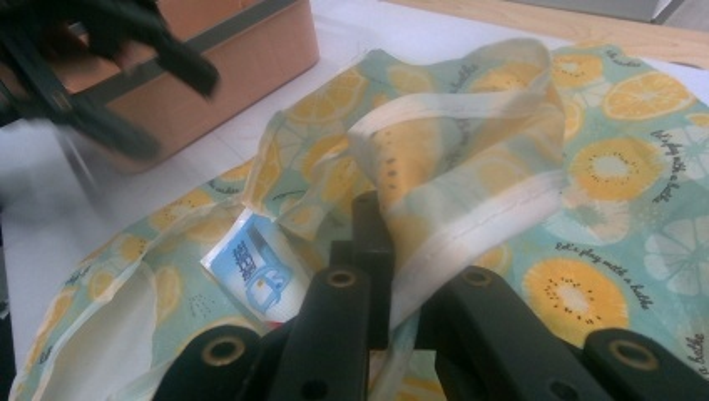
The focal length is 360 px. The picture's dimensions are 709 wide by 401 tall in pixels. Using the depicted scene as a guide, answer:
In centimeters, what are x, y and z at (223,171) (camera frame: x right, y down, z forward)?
(-11.0, -2.4, 30.7)

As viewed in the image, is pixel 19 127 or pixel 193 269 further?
pixel 19 127

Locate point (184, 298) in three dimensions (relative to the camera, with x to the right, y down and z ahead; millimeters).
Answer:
(-99, 57, 211)

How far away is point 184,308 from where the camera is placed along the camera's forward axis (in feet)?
0.680

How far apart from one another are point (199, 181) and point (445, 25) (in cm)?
31.0

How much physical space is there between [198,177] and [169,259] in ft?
0.316

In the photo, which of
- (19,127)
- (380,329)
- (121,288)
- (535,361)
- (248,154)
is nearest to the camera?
(535,361)

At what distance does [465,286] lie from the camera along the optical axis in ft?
0.232

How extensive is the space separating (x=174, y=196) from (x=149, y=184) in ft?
0.118

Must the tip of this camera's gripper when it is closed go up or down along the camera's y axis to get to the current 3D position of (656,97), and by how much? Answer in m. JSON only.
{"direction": "up", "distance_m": 0.062}

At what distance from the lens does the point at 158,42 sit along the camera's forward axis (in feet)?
0.733

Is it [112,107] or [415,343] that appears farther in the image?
[112,107]

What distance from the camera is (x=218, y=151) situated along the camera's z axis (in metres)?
0.327

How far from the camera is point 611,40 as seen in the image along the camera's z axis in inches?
14.05

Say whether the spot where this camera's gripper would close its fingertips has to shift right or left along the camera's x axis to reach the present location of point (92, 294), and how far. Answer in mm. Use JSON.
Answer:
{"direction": "left", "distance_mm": 161}

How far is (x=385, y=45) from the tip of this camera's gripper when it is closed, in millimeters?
338

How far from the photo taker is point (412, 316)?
0.078 m

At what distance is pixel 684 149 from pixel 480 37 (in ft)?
0.840

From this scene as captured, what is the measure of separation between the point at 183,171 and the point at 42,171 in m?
0.158

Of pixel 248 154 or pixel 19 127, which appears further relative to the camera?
pixel 19 127

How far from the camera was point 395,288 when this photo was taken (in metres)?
0.079

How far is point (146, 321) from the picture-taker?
0.673 ft

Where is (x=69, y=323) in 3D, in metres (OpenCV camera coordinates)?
(-0.159, 0.069, 0.201)

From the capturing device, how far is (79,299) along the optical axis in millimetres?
211

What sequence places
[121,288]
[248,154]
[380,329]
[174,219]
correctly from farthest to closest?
[248,154]
[174,219]
[121,288]
[380,329]

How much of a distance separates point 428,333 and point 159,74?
30.3 centimetres

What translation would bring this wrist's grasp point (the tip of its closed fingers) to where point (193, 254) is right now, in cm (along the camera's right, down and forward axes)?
(-11.1, 2.8, 11.9)
